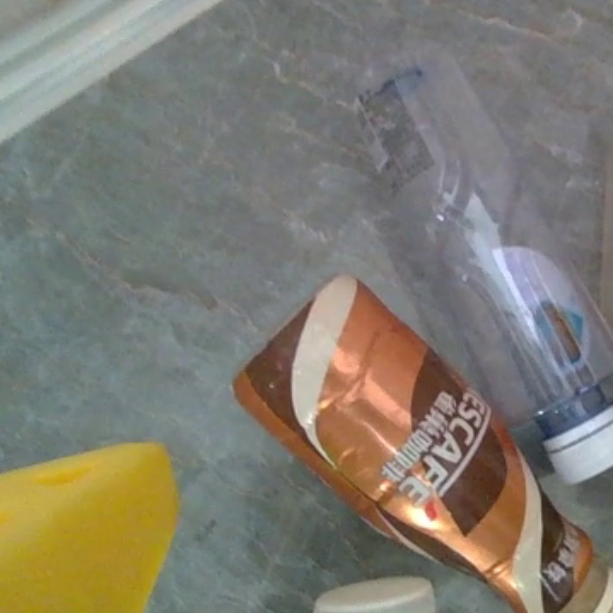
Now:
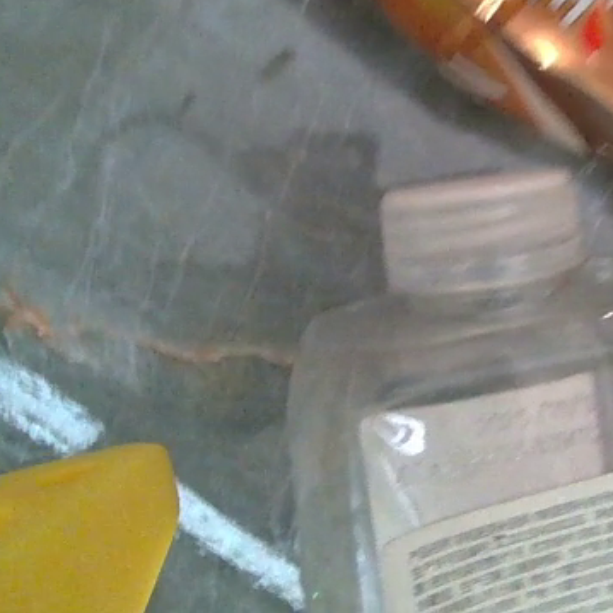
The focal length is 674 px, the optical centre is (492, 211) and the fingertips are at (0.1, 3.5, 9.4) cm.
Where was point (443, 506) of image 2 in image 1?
out of view
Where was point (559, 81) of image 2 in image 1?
[418, 532]
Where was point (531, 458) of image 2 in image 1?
out of view
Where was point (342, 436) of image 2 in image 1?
out of view
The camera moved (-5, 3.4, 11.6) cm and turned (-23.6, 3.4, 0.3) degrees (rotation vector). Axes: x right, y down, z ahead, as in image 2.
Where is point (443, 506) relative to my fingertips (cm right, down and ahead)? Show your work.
Match in image 1: out of view, so can't triangulate
Depth by eye ≈ 12.1 cm
Right of the camera = (x - centre x) × depth / focal length = (443 - 492) × 12.1 / 674 = -0.9 cm
Down from the camera = (y - centre y) × depth / focal length = (506 - 211) × 12.1 / 674 = 5.3 cm
From the fingertips = (right, down, depth) - fingertips = (-0.9, 5.3, 12.1) - (0.1, 3.5, 9.4) = (-1.0, 1.8, 2.7) cm
If I closed now, would that point be between the fingertips? no
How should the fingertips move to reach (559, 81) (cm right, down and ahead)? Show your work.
Match in image 1: (418, 532)
Lens distortion: small
Without the rotation = (418, 532) rotated by (23.6, -3.4, -0.3) degrees = (387, 235)
Shift in x = 387 - 559 = -172 px
Pixels from centre = 387 - 492 = -105 px
Depth = (focal length × move right - pixels from centre × move ahead) / shift = (674 × (-5) - (-105) × 11.6) / (-172) = (-3370 - (-1218)) / (-172) = -2152 / (-172) = 12.5 cm
Right of the camera = (x - centre x) × depth / focal length = (559 - 492) × 12.5 / 674 = 1.2 cm
Down from the camera = (y - centre y) × depth / focal length = (81 - 211) × 12.5 / 674 = -2.4 cm
From the fingertips = (right, down, depth) - fingertips = (1.2, -2.4, 12.5) - (0.1, 3.5, 9.4) = (1.1, -5.9, 3.1) cm
If I closed now, would that point be between the fingertips? no
